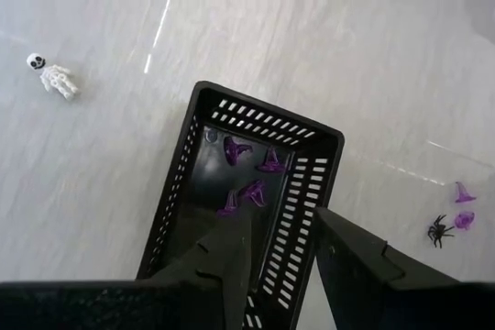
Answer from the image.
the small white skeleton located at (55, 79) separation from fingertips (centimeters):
19.0
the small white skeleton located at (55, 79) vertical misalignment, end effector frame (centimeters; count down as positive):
-4.4
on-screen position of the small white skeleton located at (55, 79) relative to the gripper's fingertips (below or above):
above
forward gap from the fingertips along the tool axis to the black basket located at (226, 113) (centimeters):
12.1
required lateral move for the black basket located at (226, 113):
left
